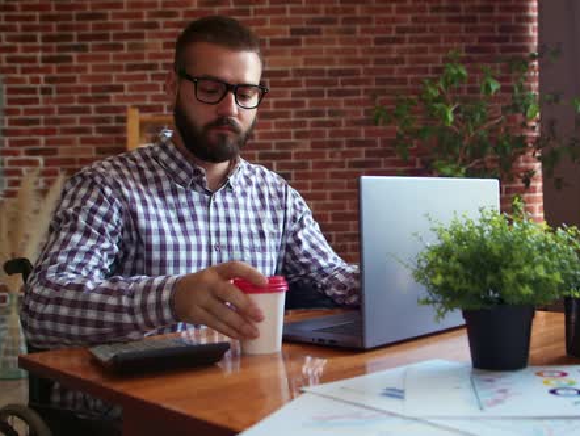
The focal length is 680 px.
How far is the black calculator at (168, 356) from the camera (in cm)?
92.1
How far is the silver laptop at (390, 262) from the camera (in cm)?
104.6
